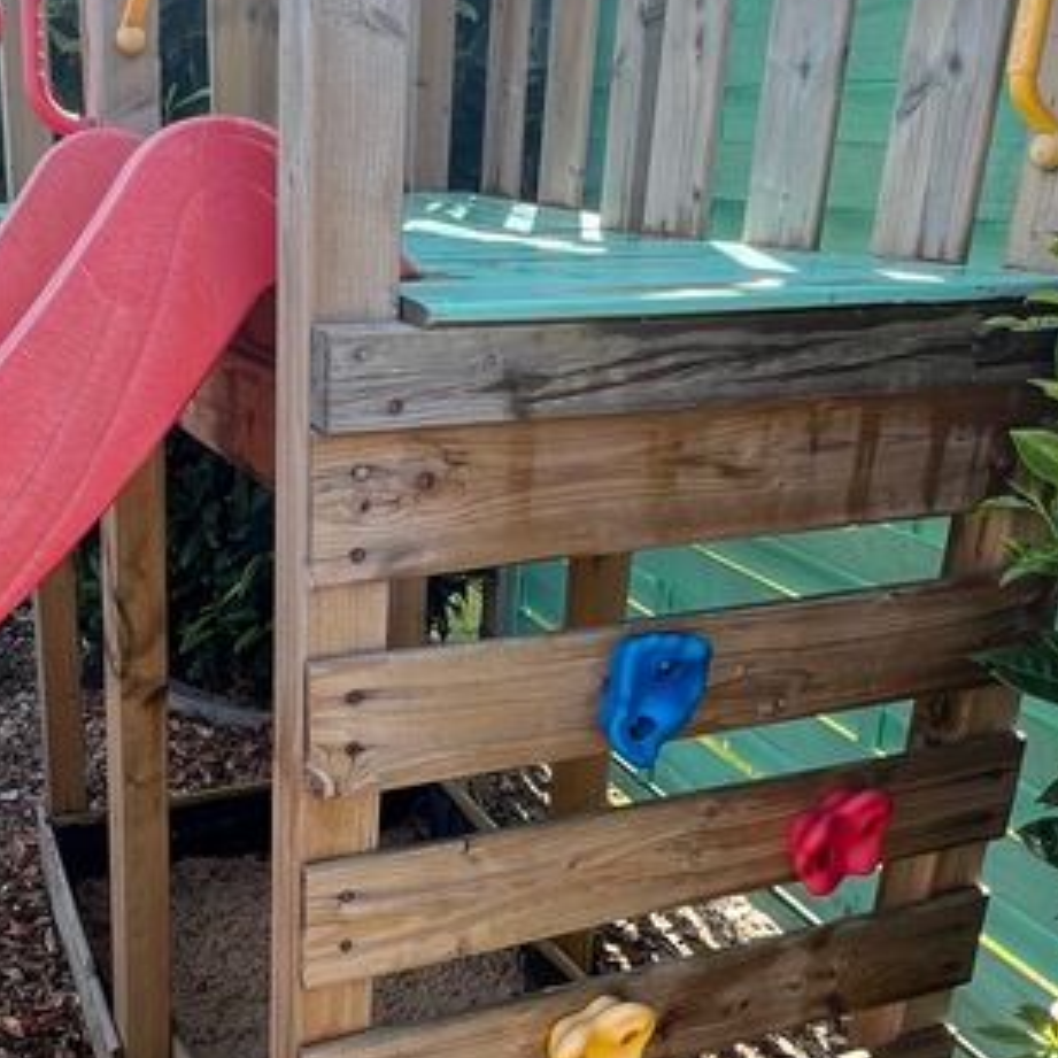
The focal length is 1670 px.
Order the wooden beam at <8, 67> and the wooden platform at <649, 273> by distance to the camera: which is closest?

wooden platform

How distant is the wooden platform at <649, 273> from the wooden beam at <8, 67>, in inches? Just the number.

61.5

